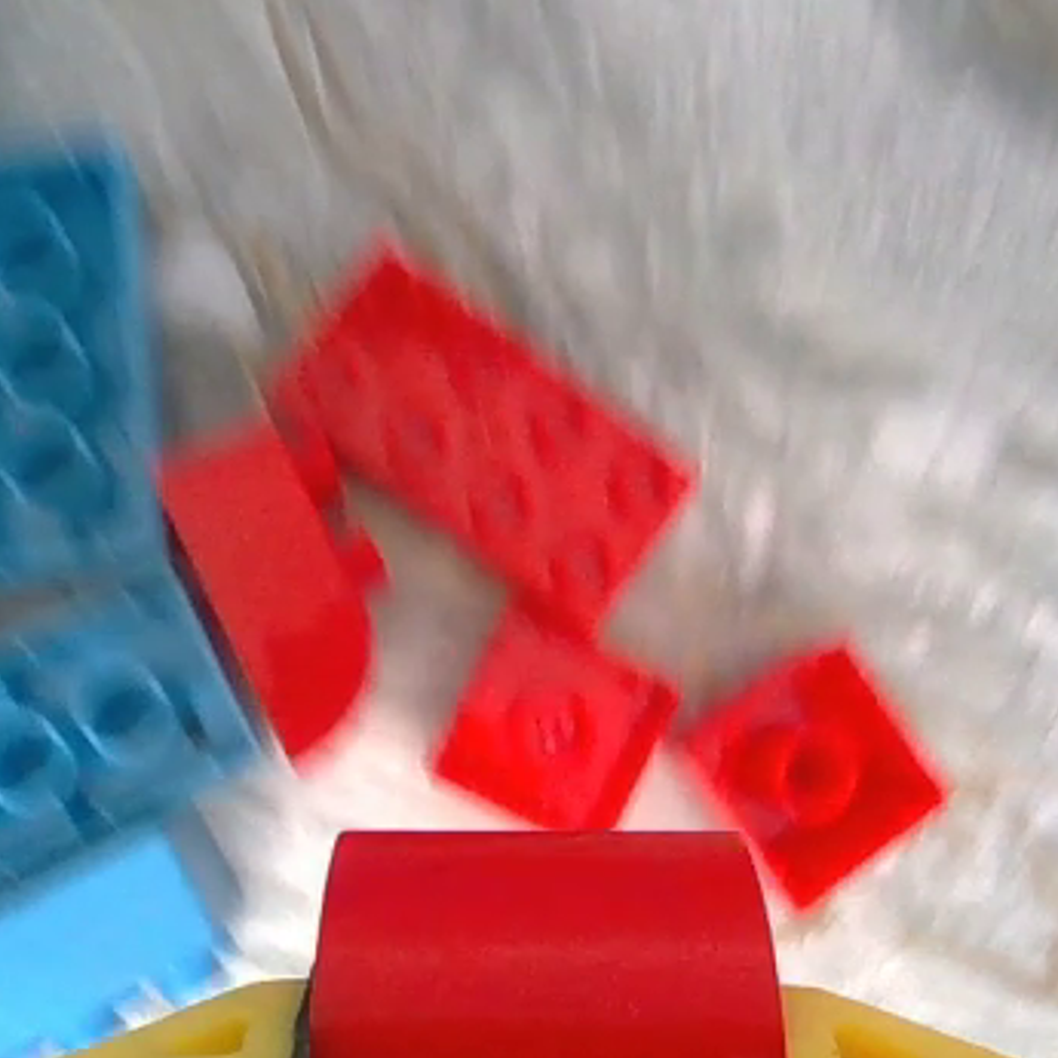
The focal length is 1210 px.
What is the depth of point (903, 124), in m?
0.220
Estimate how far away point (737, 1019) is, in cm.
7.2
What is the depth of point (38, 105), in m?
0.201
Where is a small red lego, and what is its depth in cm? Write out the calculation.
Location: (556, 728)
Endpoints: (468, 687), (638, 772)
Apparent size = √((638 − 468)² + (772 − 687)²) = 190 px
Real size ≈ 3.1 cm
Depth = focal length × real size ÷ apparent size = 1210 × 3.1 ÷ 190 = 19.7 cm
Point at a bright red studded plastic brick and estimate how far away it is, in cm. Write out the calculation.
Location: (427, 394)
Endpoints: (323, 323), (643, 555)
Apparent size = √((643 − 323)² + (555 − 323)²) = 395 px
Real size ≈ 6.2 cm
Depth = focal length × real size ÷ apparent size = 1210 × 6.2 ÷ 395 = 19.0 cm
